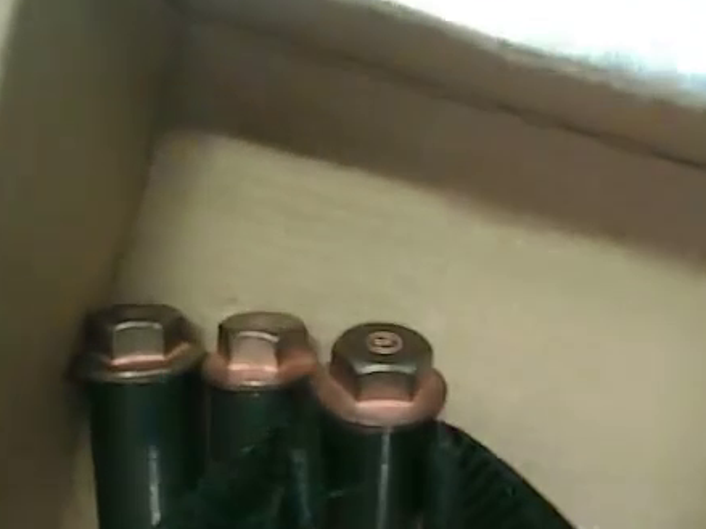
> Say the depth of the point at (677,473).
14.3 cm
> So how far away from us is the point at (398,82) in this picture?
13.6 cm
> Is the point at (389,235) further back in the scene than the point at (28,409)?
yes
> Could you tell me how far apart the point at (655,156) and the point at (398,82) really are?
5.1 cm
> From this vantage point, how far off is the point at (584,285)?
14.0 cm
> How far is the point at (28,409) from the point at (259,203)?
5.3 cm
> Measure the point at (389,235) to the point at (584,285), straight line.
4.0 cm
